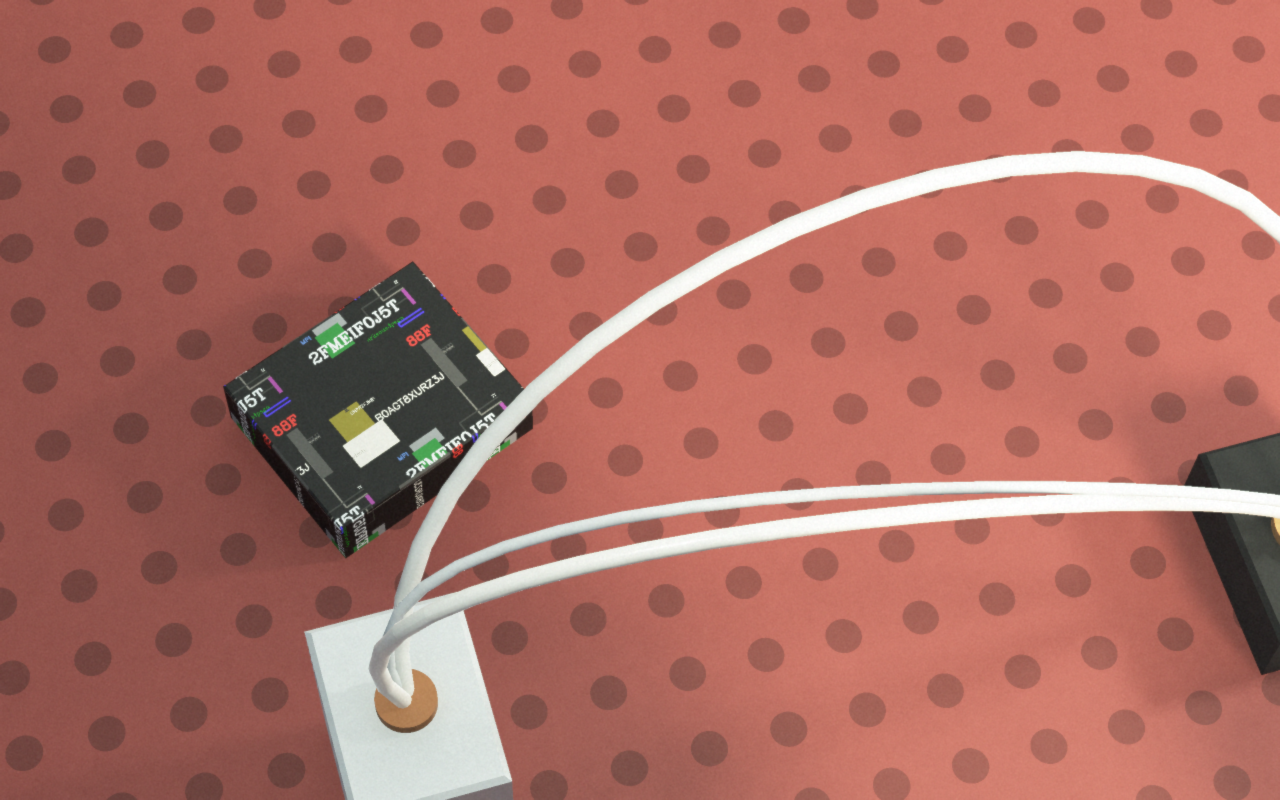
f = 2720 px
Measure the straight-line distance from the surface at (309, 395) to the surface at (427, 601). A rough figure will do. 140 millimetres
Measure the straight-line distance from the box at (374, 407) to the surface at (350, 745). A rough figure will do. 172 millimetres
Measure the straight-line distance from the surface at (46, 568) to the surface at (1268, 533). A rough figure will do. 449 millimetres
Measure the straight-line distance from the surface at (982, 354) to the surface at (623, 592). A rough figure will do. 173 millimetres
Estimate how far from the lens the surface at (350, 745) is. A rough figure will do. 880 millimetres
How far into the scene is the box at (374, 407), counting from the camera? A rough figure will do. 1013 millimetres
From where this photo was taken, how far away is the surface at (46, 568)? A rough figure will do. 1010 millimetres
From this vantage point, how far off is the surface at (623, 592)? A rough figure will do. 1011 millimetres
